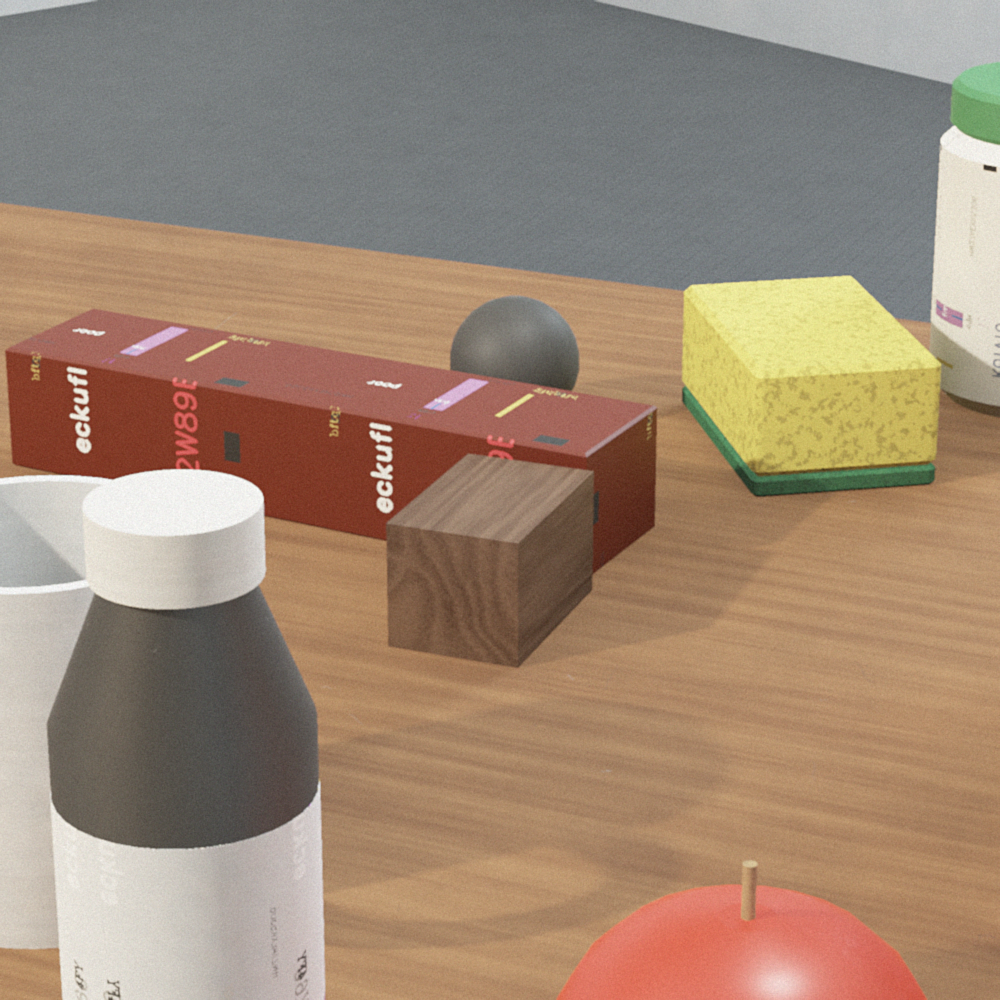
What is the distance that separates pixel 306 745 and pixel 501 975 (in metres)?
0.123

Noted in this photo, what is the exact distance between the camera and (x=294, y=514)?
2.758 ft

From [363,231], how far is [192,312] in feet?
7.614

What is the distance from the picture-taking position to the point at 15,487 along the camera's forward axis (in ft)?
2.129

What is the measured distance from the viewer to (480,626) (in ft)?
2.463

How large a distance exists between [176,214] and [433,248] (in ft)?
1.065

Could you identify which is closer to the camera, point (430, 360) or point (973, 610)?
point (973, 610)

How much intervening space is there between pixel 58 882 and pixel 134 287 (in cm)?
55.5

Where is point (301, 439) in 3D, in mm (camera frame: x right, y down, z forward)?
(-55, -17, 831)

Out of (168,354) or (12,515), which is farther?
(168,354)

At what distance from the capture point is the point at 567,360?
2.954 ft

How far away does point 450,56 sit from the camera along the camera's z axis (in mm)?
4133

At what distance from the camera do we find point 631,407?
0.823 meters

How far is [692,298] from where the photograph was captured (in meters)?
0.914

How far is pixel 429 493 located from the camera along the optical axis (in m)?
0.770

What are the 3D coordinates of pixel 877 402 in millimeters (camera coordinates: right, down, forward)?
(108, -28, 856)

